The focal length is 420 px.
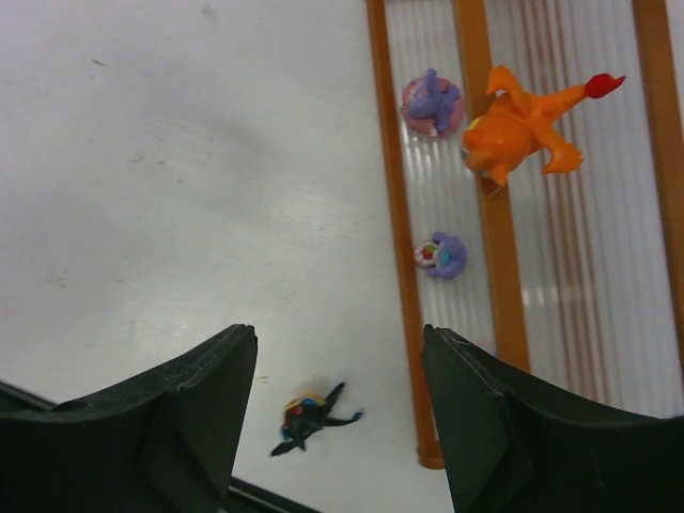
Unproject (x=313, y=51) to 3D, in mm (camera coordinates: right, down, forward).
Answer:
(-28, -217, 447)

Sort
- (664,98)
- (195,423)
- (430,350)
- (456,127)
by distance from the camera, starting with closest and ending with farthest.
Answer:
(195,423) < (430,350) < (664,98) < (456,127)

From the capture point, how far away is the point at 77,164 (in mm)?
443

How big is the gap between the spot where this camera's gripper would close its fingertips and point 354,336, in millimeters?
298

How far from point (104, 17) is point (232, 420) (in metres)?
0.50

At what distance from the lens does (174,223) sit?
17.38 inches

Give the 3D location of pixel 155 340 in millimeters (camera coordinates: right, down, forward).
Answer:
(-193, 89, 439)

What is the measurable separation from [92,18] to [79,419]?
533mm

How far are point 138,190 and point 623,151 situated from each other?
0.51 m

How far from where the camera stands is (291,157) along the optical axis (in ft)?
1.46

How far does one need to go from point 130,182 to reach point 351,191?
0.765ft

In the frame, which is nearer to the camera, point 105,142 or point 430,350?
point 430,350

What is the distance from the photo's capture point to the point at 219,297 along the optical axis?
0.44 meters

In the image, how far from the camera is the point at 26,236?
0.44m

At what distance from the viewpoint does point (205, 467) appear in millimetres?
95

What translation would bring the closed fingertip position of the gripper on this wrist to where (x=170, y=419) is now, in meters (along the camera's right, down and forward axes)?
(-0.027, 0.011, -0.075)

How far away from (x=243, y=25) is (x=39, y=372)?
0.43 metres

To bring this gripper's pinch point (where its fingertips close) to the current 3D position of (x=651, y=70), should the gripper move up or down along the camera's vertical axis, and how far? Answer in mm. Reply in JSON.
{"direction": "up", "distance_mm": 146}

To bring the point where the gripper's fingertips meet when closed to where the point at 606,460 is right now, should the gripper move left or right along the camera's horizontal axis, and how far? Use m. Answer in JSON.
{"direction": "right", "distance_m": 0.034}

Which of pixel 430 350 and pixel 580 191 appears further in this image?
pixel 580 191

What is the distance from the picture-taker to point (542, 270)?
1.419 ft

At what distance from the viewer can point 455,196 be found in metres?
0.44

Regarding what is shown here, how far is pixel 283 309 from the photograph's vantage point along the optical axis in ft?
1.44

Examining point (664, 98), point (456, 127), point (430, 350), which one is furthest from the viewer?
point (456, 127)

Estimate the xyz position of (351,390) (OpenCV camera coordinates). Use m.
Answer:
(0.012, 0.141, 0.438)

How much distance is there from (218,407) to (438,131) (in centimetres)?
37.0

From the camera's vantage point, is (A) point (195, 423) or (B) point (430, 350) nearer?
(A) point (195, 423)
